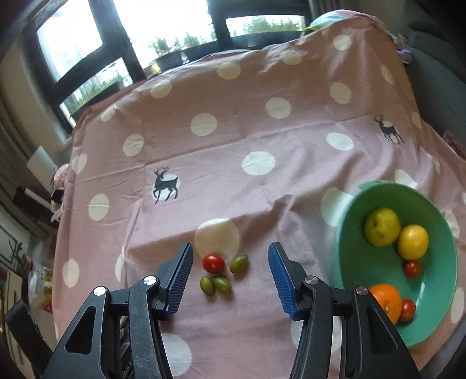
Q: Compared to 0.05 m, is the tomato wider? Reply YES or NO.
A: NO.
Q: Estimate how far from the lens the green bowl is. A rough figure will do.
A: 0.16 m.
